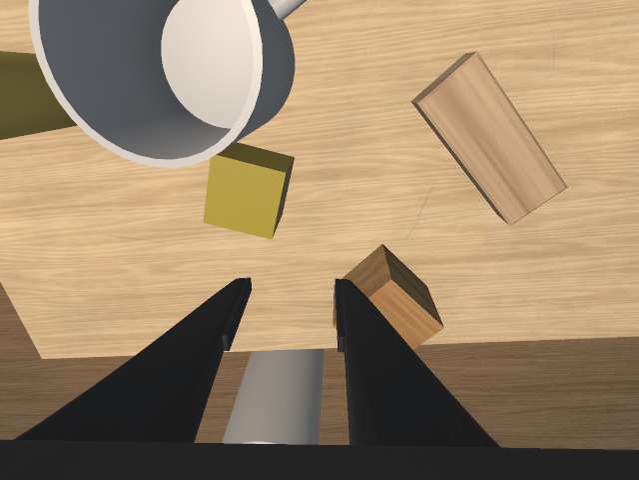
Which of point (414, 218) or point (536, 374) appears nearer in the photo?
point (414, 218)

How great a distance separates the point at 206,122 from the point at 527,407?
1.601m

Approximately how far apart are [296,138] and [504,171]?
11.5cm

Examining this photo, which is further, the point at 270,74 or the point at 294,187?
the point at 294,187

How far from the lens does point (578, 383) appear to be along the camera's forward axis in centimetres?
129.3

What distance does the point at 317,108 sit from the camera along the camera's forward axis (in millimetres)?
199

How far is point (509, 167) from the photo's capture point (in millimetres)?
186

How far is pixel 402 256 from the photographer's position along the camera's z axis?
234mm

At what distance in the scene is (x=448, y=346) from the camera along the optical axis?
4.118 ft

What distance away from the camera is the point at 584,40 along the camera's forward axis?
0.586ft

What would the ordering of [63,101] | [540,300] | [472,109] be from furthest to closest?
[540,300] → [472,109] → [63,101]

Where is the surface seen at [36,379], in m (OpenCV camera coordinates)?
(-1.142, 0.562, 1.435)

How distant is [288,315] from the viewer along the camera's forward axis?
0.849 ft

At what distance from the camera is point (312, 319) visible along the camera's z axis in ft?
0.850

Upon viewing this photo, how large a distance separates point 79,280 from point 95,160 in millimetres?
93

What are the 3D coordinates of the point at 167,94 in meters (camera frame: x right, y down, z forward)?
(-0.080, -0.077, 0.188)

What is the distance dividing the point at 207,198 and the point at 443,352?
1.266 meters
